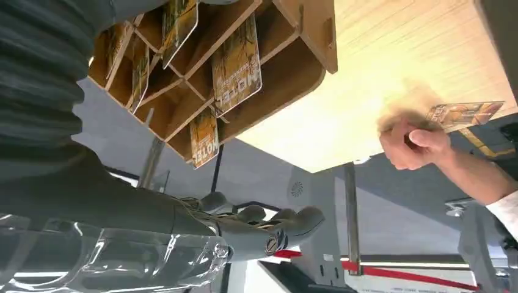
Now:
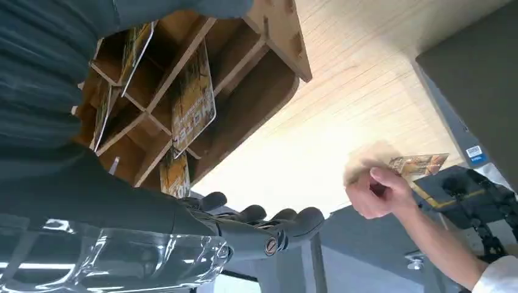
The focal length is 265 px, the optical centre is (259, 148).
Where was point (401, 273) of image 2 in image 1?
[439, 219]
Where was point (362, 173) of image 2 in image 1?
[398, 119]
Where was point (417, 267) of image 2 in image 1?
[457, 214]
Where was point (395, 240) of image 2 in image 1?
[437, 187]
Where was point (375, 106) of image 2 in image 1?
[418, 47]
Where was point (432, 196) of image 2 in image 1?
[487, 145]
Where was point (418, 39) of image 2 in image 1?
out of view
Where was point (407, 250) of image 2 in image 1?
[449, 198]
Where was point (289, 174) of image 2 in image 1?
[320, 118]
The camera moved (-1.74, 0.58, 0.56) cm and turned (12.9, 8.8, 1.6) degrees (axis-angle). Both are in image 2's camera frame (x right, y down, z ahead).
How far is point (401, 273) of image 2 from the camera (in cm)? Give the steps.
Match in image 1: (439, 219)
Lens distortion: small
Corrected for the turn = (439, 219) rotated by (-12.9, -8.8, -1.6) degrees = (399, 274)
Disparity in x = 399 − 401 = -2 px, too small to triangulate
Depth ≈ 345.2 cm
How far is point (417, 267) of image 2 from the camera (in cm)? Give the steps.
Match in image 1: (457, 214)
Lens distortion: small
Corrected for the turn = (457, 214) rotated by (-12.9, -8.8, -1.6) degrees = (414, 267)
Disparity in x = 414 − 417 = -3 px, too small to triangulate
Depth ≈ 312.9 cm
